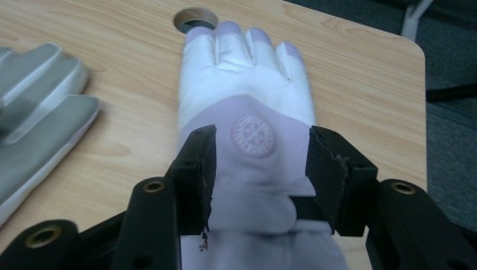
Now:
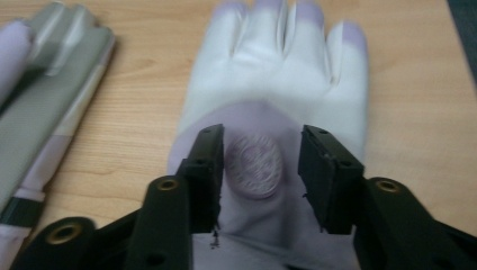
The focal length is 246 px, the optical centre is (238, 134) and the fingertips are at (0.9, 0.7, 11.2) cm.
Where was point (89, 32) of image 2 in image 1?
[70, 101]
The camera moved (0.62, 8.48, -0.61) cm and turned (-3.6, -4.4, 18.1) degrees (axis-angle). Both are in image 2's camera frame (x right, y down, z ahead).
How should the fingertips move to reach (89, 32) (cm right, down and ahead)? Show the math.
Match in image 1: (70, 101)
Lens distortion: small
Without the rotation = (70, 101) rotated by (3.6, 4.4, -18.1) degrees = (91, 136)
Shift in y = 136 - 32 = 104 px
Pixels from centre = 136 - 134 = 2 px
Depth = (focal length · move down - pixels from centre · move ahead) / shift = (246 · 8.48 - 2 · (-0.61)) / 104 = (2086.08 - (-1.22)) / 104 = 2087.3 / 104 = 20.1 cm
Right of the camera ≈ -12.3 cm
Down from the camera ≈ -8.5 cm
Offset = (right, down, depth) - fingertips = (-12.3, -8.5, 20.1) - (0.9, 0.7, 11.2) = (-13.2, -9.2, 8.9) cm
Would closing now pinch that exact spot? no
